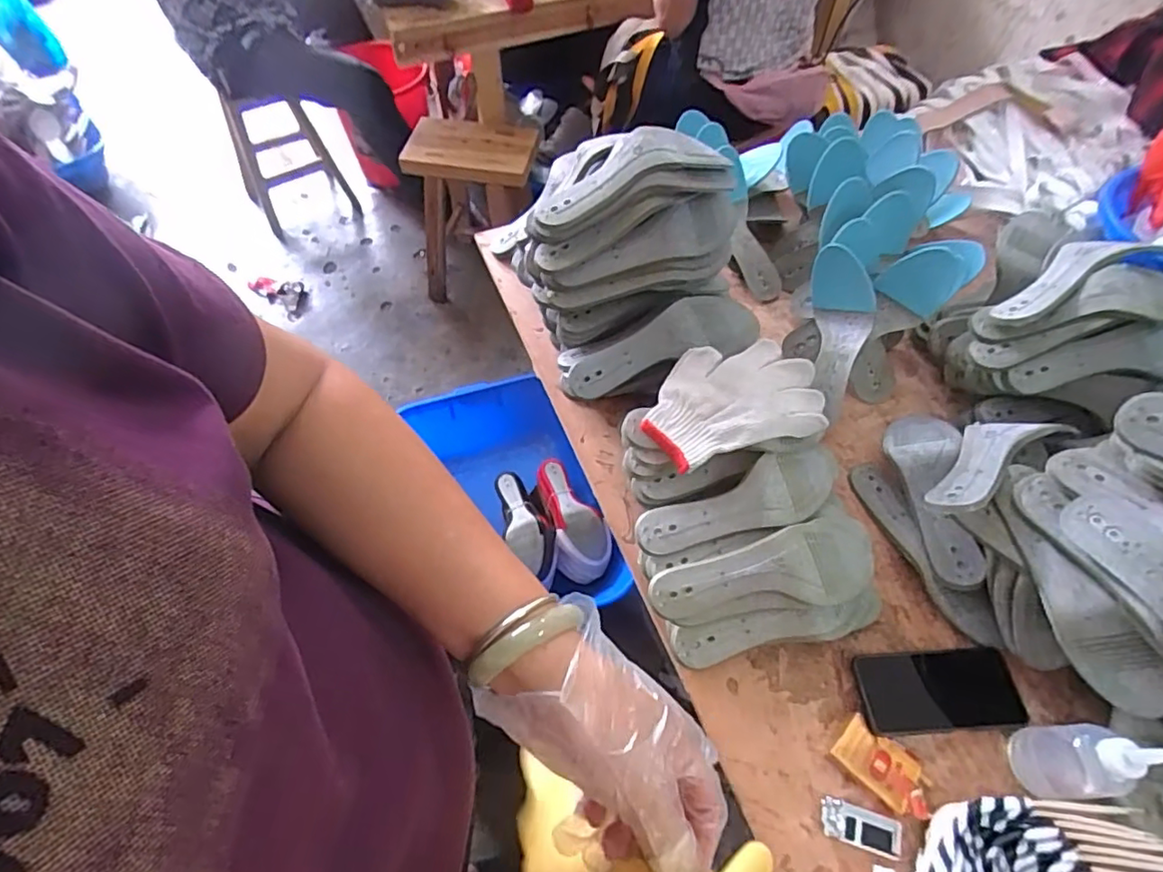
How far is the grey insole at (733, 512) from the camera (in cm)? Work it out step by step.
Edge pixels: (634, 525), (836, 476)
Actual size ≈ 22.9 cm
Size in the image = √((836 − 634)² + (525 − 476)²) = 208 px
Focal length ≈ 610 px
Depth = focal length × actual size / size in the image = 610 × 22.9 / 208 = 67.2 cm
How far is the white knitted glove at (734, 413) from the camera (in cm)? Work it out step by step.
Edge pixels: (640, 421), (815, 373)
Actual size ≈ 20.4 cm
Size in the image = √((815 − 640)² + (421 − 373)²) = 181 px
Depth = focal length × actual size / size in the image = 610 × 20.4 / 181 = 68.8 cm
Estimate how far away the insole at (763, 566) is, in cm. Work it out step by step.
Edge pixels: (659, 615), (872, 547)
Actual size ≈ 23.0 cm
Size in the image = √((872 − 659)² + (615 − 547)²) = 224 px
Depth = focal length × actual size / size in the image = 610 × 23.0 / 224 = 62.6 cm
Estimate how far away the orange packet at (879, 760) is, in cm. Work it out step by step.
Edge pixels: (836, 740), (930, 816)
Actual size ≈ 11.8 cm
Size in the image = √((930 − 836)² + (816 − 740)²) = 121 px
Depth = focal length × actual size / size in the image = 610 × 11.8 / 121 = 59.5 cm
